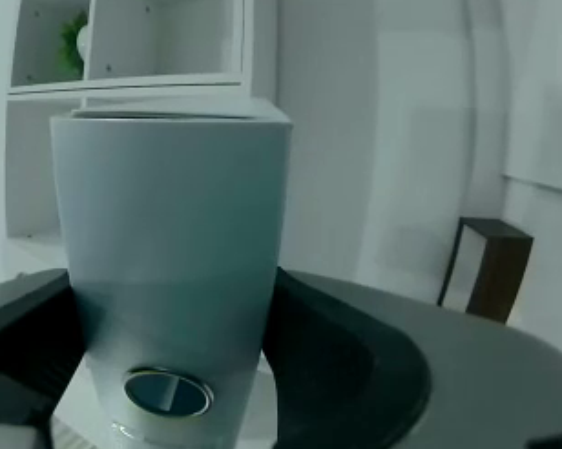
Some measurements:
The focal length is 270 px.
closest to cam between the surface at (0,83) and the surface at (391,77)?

The surface at (391,77) is nearer the lens.

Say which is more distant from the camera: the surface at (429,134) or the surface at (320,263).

The more distant is the surface at (320,263).

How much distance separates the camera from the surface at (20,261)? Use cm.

About 49 cm.

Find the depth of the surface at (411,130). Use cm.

That's 54 cm.

